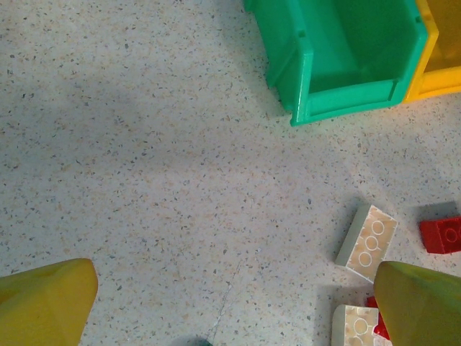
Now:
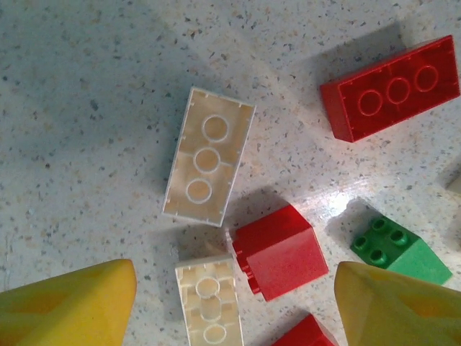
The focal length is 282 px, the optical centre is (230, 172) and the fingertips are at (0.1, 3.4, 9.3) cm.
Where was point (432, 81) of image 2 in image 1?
out of view
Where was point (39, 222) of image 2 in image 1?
[260, 258]
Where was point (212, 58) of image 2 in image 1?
[367, 195]
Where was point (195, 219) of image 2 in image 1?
[361, 275]
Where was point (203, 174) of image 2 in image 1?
[368, 250]
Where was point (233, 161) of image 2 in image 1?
[384, 247]
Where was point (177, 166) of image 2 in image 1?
[358, 242]
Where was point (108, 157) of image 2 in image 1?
[308, 230]
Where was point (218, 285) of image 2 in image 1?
[367, 327]
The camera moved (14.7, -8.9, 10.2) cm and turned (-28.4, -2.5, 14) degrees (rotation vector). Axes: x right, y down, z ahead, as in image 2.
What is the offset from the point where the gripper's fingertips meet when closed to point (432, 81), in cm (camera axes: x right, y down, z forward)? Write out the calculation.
Match in image 1: out of view, so can't triangulate
Depth by eye: about 14.3 cm
Right of the camera: about 10.4 cm
Down from the camera: about -4.7 cm
Offset = (right, down, depth) - fingertips = (10.4, -4.7, 14.3) - (0.1, 3.4, 9.3) = (10.3, -8.1, 5.0) cm
Would closing now pinch that exact spot? no
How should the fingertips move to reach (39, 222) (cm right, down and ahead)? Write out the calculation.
Match in image 1: (260, 258)
Lens distortion: small
Corrected for the turn = (260, 258) rotated by (28.4, 2.5, -14) degrees = (275, 105)
Disparity in x = 275 - 39 = 236 px
Pixels from centre = 275 - 230 = 45 px
Depth = (focal length * move right - pixels from centre * move ahead) / disparity = (282 * 14.7 - 45 * 10.2) / 236 = (4145.4 - 459) / 236 = 3686.4 / 236 = 15.6 cm
Right of the camera = (x - centre x) * depth / focal length = (39 - 230) * 15.6 / 282 = -10.6 cm
Down from the camera = (y - centre y) * depth / focal length = (222 - 172) * 15.6 / 282 = 2.8 cm
Offset = (right, down, depth) - fingertips = (-10.6, 2.8, 15.6) - (0.1, 3.4, 9.3) = (-10.7, -0.6, 6.3) cm
Would closing now pinch that exact spot? no
